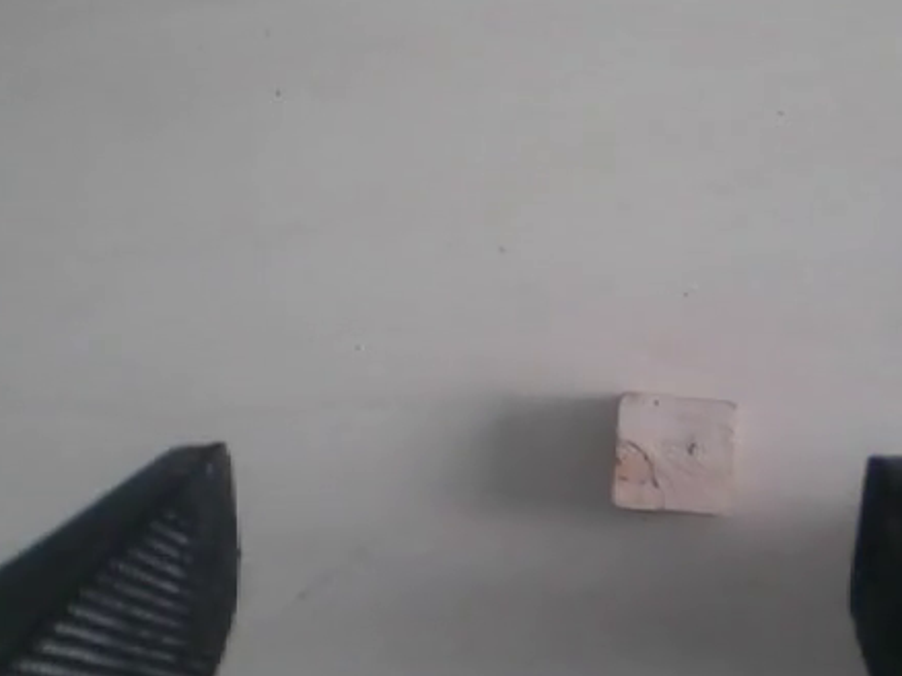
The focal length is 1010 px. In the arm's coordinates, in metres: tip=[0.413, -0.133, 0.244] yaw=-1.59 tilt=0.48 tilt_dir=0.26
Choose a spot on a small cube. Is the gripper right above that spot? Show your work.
Small cube: pixel (676, 454)
Spot straight below the gripper: (643, 414)
Offset right in the picture ~ 0.011 m
Offset up in the picture ~ -0.014 m
Picture right, in the arm's axes = (cos(yaw), sin(yaw)) = (cos(-1.59), sin(-1.59)) = (-0.019, -1.000)
Picture up, in the arm's axes = (-sin(yaw), cos(yaw)) = (1.000, -0.019)
Move = offset right * picture right + offset up * picture up = 0.011 * (-0.019, -1.000) + (-0.014) * (1.000, -0.019) = (-0.014, -0.011) m
Goal = tip + move = (0.413, -0.133) + (-0.014, -0.011) = (0.399, -0.144) m
Distance to move = sqrt((-0.014)**2 + (-0.011)**2) = 0.018 m
Lined up (within 0.02 m)? 0.018 < 0.02, so yes
